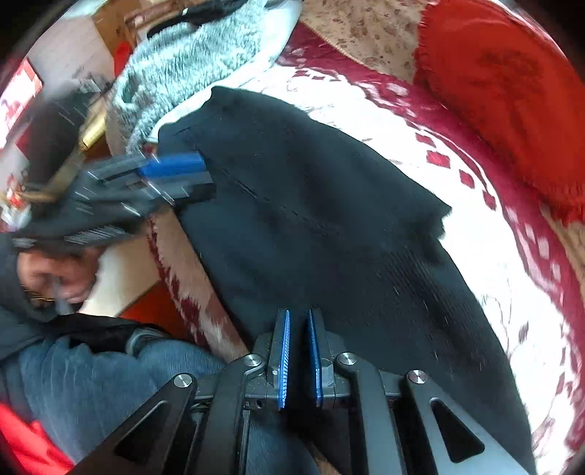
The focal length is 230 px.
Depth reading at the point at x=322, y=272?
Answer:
It's 15.6 centimetres away.
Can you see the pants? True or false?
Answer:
True
